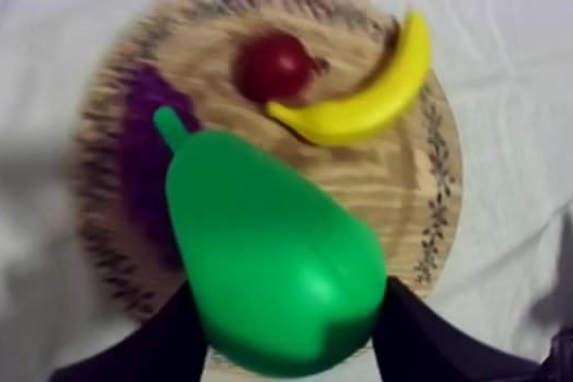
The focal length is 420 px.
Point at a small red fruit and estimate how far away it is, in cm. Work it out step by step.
Position in the image: (276, 67)
Opposite edges: (247, 43), (298, 94)
Apparent size = sqrt((298 - 247)^2 + (94 - 43)^2) = 72 px
Actual size ≈ 5.3 cm
Depth = focal length * actual size / apparent size = 420 * 5.3 / 72 = 30.9 cm
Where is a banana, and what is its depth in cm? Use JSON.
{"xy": [334, 122], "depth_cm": 30.5}
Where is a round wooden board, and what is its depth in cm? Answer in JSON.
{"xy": [390, 176], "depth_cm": 35.2}
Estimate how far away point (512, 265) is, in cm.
39.9
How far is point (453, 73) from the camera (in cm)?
37.1
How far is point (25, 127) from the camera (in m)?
0.28
